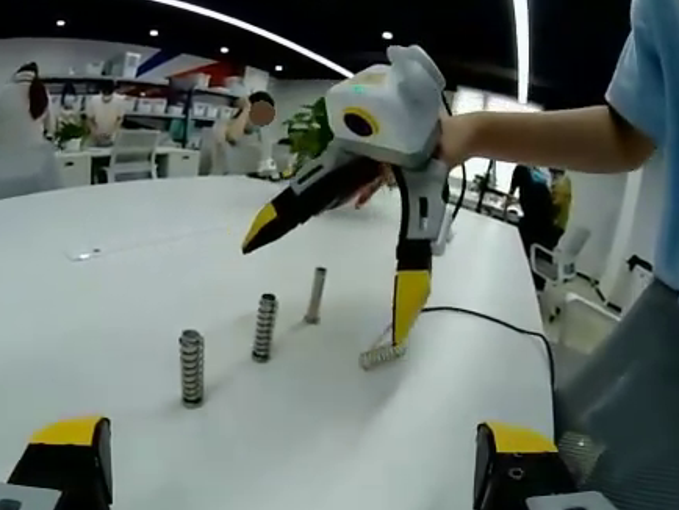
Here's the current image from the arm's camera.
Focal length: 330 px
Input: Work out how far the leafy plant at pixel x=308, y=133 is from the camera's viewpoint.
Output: around 33.5 inches
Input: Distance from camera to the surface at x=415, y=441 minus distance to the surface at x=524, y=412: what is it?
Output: around -1.7 inches
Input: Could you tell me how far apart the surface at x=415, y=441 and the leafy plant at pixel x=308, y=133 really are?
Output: around 31.7 inches
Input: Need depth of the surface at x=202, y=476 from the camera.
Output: around 5.7 inches
